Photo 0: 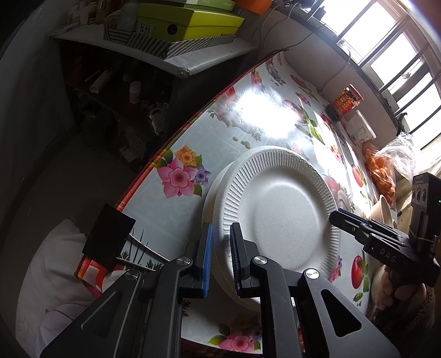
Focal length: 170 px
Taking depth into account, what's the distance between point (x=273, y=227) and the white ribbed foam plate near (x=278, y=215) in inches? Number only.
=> 0.6
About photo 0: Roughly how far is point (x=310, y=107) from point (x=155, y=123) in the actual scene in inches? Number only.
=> 18.2
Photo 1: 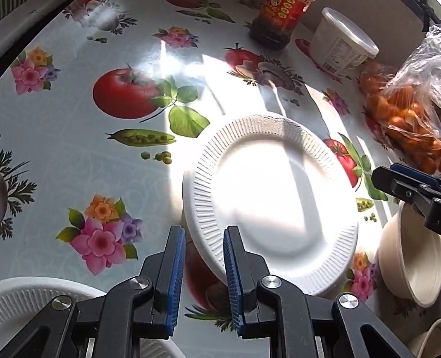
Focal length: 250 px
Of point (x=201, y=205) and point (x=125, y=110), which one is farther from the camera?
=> point (x=125, y=110)
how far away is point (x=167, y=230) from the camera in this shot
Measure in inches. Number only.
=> 7.1
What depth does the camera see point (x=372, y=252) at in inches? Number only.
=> 9.6
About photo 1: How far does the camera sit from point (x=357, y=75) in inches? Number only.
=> 17.6
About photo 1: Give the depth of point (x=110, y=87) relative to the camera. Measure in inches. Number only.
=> 8.5
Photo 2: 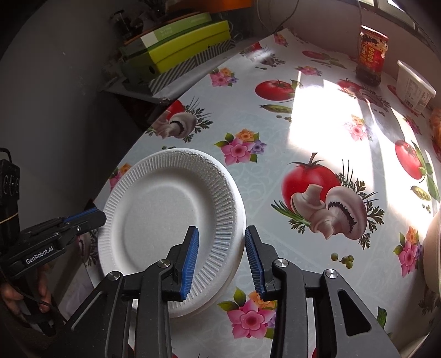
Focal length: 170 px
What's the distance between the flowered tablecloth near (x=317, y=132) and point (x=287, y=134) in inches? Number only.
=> 1.6
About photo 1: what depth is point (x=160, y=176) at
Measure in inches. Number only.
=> 7.8
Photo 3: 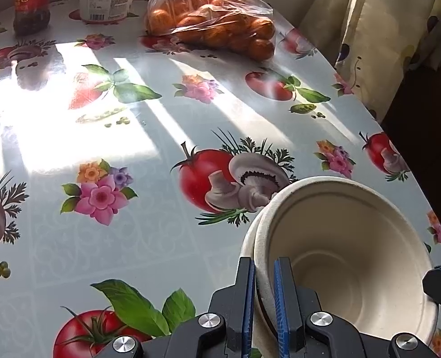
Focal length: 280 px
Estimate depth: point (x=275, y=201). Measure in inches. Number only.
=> 5.9
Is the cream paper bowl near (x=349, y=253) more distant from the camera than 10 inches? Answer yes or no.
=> No
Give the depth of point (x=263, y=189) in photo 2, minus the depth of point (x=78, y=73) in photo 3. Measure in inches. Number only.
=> -4.3
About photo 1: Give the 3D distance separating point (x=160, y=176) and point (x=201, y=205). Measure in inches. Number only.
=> 1.7
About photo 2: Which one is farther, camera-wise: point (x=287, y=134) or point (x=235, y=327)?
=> point (x=287, y=134)
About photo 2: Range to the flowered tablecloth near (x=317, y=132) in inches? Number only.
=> 7.1
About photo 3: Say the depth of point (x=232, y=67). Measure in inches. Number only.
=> 14.4
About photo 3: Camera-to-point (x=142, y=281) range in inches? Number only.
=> 6.5
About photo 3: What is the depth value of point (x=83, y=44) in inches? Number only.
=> 12.5
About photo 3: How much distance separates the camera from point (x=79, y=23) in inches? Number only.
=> 14.1
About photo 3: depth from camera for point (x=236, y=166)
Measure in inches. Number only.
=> 9.8
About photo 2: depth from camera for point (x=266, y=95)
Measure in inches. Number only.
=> 9.2
